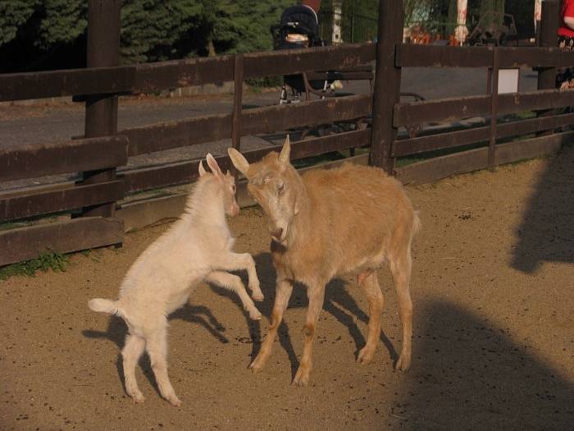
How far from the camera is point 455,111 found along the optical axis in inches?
473

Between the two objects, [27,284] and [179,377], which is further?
[27,284]

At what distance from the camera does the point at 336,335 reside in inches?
265

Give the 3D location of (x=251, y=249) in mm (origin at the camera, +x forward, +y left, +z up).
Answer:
(8500, 308, -290)

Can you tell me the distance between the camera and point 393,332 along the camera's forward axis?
22.5 ft

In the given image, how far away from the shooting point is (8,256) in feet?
24.0

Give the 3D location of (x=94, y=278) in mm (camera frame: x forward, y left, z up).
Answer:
(7523, 1470, -483)

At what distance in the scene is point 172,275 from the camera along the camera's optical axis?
545 cm

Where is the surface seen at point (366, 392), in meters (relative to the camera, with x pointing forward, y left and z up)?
(5.72, -0.46, -1.02)

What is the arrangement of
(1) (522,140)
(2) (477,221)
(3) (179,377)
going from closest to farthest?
(3) (179,377), (2) (477,221), (1) (522,140)

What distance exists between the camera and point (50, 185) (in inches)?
387

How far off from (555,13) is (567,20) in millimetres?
524

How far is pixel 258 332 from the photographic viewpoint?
666cm

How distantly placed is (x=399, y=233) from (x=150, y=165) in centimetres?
603

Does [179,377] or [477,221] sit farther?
[477,221]

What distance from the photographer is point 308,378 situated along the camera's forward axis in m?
5.74

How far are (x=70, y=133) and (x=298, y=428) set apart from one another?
10.4 meters

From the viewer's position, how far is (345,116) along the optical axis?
1069 cm

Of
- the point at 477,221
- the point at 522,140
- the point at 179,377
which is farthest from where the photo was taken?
the point at 522,140

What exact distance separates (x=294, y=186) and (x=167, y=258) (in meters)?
0.83

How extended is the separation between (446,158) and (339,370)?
20.3ft

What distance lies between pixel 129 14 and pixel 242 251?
38.9 ft

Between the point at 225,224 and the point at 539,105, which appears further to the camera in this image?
the point at 539,105
